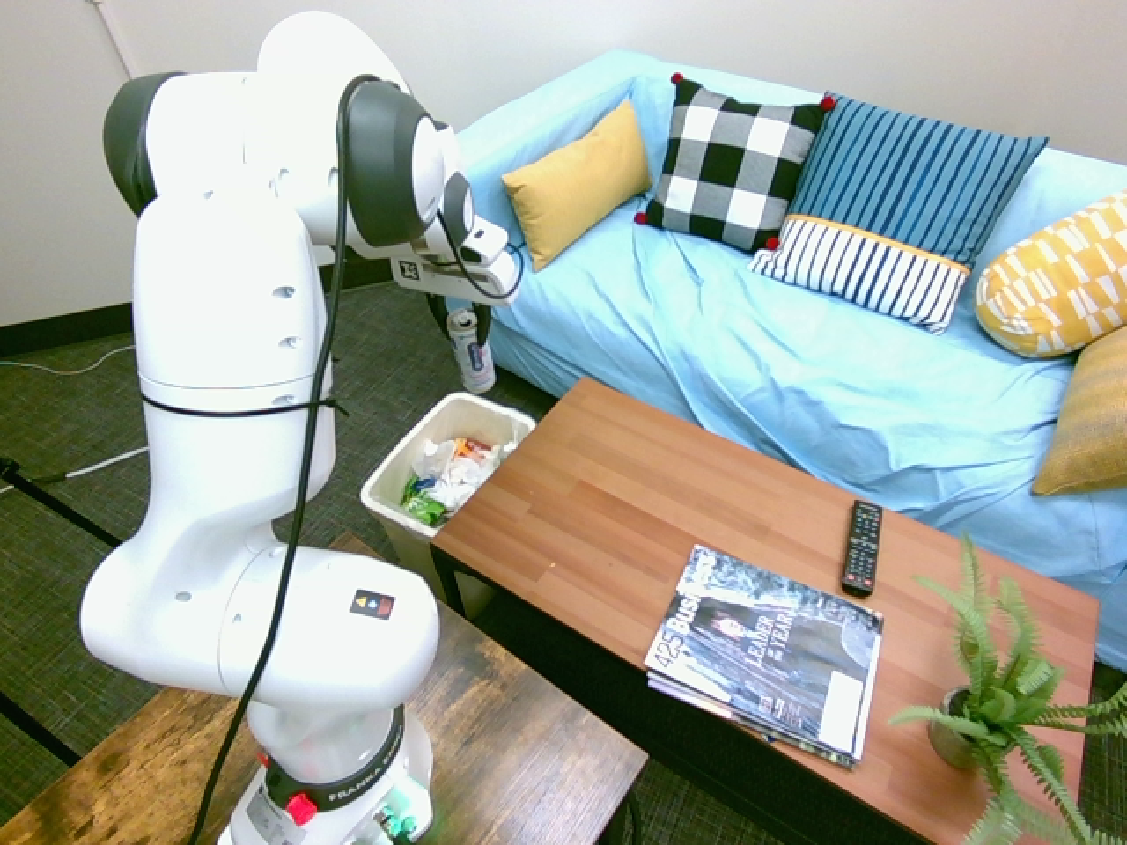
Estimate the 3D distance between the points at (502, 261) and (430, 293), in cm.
14.9
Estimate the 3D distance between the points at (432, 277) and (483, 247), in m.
0.120
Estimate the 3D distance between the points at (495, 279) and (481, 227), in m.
0.073
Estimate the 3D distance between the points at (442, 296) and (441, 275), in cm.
6.0
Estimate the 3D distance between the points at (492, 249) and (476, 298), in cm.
9.5
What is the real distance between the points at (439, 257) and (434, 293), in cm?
10.5
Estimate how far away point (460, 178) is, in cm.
86.4
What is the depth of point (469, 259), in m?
0.964
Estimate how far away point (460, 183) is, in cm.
85.3
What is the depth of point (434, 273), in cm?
103.1
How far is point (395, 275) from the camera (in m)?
1.066
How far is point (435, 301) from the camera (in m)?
1.082
